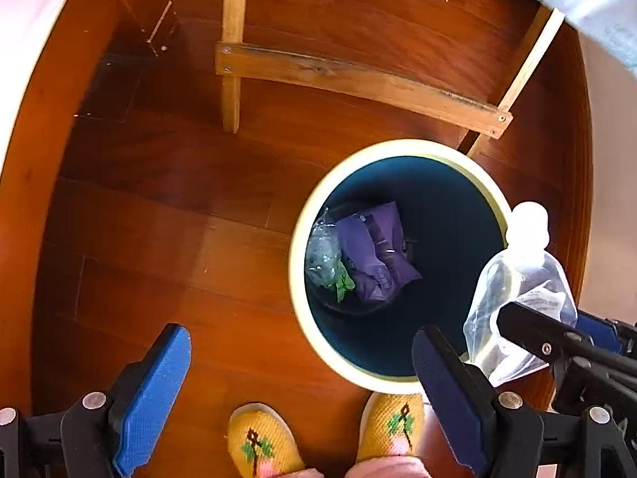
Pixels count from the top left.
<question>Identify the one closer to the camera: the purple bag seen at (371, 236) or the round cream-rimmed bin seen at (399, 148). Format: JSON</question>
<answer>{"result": "round cream-rimmed bin"}</answer>
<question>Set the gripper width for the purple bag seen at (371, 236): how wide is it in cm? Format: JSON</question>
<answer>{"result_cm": 9}</answer>
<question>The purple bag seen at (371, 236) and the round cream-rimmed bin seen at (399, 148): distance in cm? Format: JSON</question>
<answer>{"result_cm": 20}</answer>
